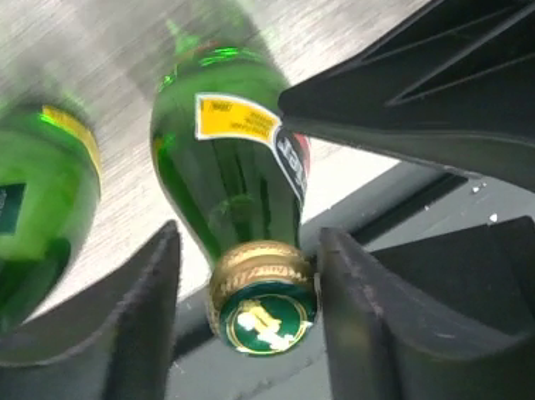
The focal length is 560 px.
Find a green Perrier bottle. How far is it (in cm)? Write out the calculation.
Pixel: (229, 166)
Endpoints: (165, 193), (305, 185)
Span in the image = √((305 - 165)² + (193 - 185)²) = 140 px
Real span ≈ 4.7 cm
Depth = focal length · real span / span in the image = 560 · 4.7 / 140 = 18.8 cm
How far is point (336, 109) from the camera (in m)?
0.15
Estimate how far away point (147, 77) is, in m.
0.29
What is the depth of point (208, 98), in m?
0.20
